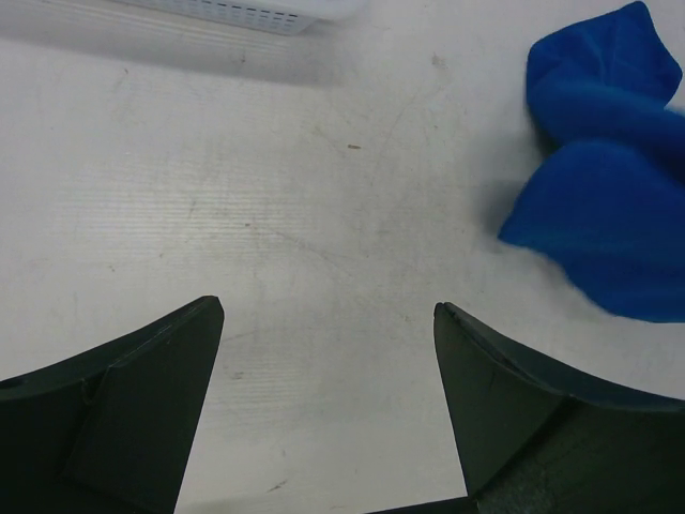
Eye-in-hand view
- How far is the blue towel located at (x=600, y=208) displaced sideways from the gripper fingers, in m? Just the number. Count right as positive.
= +0.207
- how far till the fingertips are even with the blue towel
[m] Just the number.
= 0.161
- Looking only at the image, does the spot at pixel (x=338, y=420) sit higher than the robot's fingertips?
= no
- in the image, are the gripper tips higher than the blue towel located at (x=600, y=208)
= no
